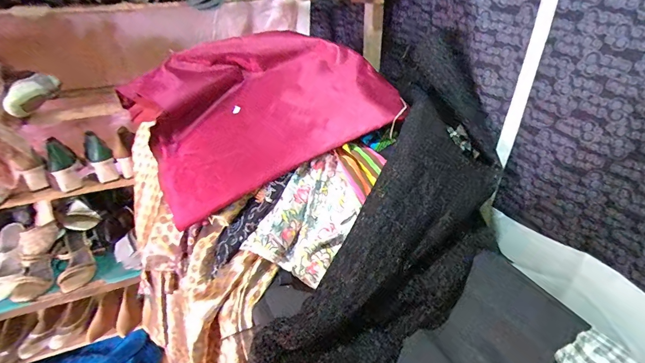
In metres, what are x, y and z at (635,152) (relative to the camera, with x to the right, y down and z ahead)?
(0.549, -0.051, 0.595)

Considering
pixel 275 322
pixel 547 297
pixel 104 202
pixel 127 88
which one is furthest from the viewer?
pixel 104 202

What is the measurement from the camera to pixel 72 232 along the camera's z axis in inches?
40.68

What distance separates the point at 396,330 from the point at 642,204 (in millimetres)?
503

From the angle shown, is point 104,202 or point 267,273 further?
point 104,202

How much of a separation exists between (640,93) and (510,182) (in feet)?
0.94

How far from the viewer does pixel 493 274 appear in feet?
2.07

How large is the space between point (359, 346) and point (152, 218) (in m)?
0.49

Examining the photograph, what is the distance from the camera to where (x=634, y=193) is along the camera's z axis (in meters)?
0.61

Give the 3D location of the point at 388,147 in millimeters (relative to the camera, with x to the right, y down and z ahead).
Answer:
(132, -68, 680)

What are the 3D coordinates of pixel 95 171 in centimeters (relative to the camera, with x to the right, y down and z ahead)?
(-64.0, -2.9, 96.1)

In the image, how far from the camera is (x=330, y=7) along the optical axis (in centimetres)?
130.8

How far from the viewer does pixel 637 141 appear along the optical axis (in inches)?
23.17

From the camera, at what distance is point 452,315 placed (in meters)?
0.59

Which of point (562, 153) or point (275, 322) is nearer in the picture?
point (275, 322)

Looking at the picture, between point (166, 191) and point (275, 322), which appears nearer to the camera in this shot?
point (275, 322)

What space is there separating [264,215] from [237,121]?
22.3 cm

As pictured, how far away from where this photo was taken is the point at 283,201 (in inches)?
24.52

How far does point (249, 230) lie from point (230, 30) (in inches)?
40.34

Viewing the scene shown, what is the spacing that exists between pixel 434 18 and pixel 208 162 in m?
0.69

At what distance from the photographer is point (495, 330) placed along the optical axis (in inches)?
22.03

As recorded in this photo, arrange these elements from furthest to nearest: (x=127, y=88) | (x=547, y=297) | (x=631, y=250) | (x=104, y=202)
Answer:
(x=104, y=202) → (x=127, y=88) → (x=631, y=250) → (x=547, y=297)

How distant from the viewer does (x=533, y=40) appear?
0.67 metres
